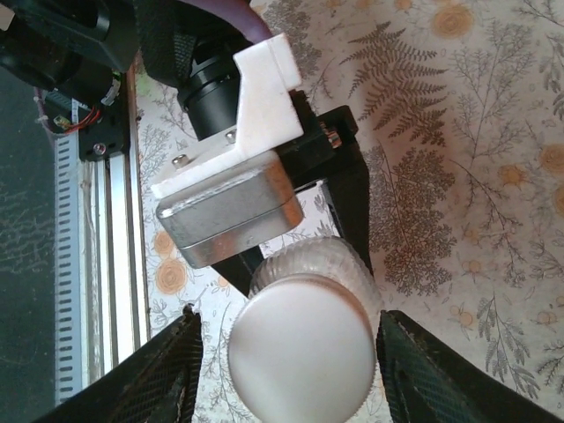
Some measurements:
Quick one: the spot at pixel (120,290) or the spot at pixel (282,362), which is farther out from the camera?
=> the spot at pixel (120,290)
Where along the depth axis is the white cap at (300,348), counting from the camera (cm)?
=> 8.7 centimeters
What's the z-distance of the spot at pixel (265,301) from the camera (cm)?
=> 8.9 centimeters
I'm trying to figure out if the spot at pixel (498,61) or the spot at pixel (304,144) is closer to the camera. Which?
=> the spot at pixel (304,144)
